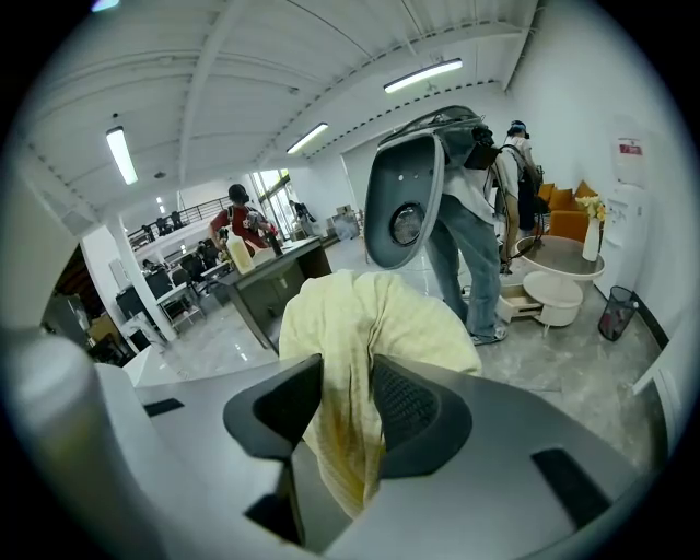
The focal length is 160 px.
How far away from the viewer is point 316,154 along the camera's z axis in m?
4.306

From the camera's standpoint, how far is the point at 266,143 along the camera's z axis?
2.820 meters

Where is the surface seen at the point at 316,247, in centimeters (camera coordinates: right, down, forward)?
(-29.8, -26.1, 142.5)

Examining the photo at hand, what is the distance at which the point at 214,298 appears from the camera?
326.6 centimetres

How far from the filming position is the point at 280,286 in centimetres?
144.7

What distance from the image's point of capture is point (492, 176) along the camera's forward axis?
0.478 meters

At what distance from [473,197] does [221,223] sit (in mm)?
1929

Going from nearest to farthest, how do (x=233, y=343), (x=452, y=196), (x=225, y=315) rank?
(x=452, y=196) < (x=233, y=343) < (x=225, y=315)

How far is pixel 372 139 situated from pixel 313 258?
4024mm

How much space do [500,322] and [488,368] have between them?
1.188 ft

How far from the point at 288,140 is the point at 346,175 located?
1.894 m

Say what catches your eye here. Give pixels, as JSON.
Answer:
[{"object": "garment", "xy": [372, 317]}]

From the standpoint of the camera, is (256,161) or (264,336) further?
(256,161)

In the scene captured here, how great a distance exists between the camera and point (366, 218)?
59.4 cm

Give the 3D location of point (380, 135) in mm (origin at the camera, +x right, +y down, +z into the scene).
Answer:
(740, -3561, 3354)

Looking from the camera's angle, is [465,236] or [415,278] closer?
[465,236]

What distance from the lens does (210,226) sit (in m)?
1.315

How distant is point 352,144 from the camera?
3724 millimetres
